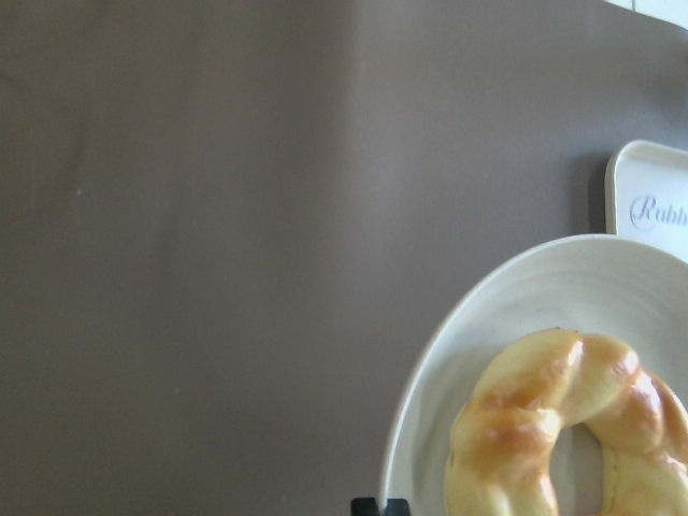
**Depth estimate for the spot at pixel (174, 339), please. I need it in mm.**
The depth is 260 mm.

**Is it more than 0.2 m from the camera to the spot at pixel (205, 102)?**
yes

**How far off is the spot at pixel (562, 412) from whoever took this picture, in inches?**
I'd say 6.9 in.

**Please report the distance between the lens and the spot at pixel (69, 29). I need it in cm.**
It's roughly 25.8 cm from the lens.

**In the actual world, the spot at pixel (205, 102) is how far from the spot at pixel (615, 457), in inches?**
My estimate is 10.3 in.

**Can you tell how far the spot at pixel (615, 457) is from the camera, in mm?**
Close to 199 mm.

